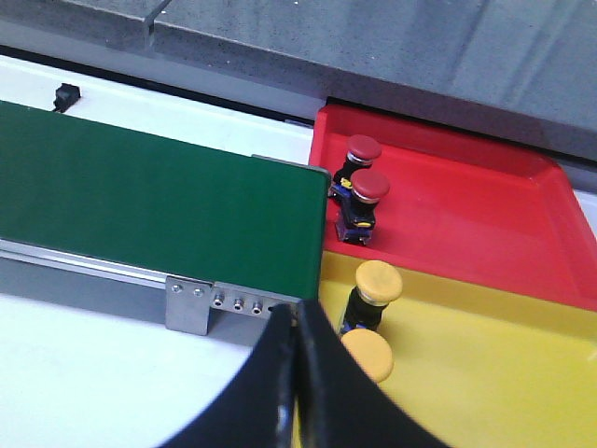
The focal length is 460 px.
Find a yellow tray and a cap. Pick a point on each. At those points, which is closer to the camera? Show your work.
Yellow tray: at (496, 366), depth ≈ 40.4 cm
Cap: at (367, 347), depth ≈ 31.1 cm
Depths: 31.1 < 40.4
Answer: cap
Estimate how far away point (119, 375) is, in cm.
34.1
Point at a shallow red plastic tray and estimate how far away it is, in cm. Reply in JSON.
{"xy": [479, 210], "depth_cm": 55.5}
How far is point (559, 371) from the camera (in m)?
0.41
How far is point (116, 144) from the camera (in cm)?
41.1
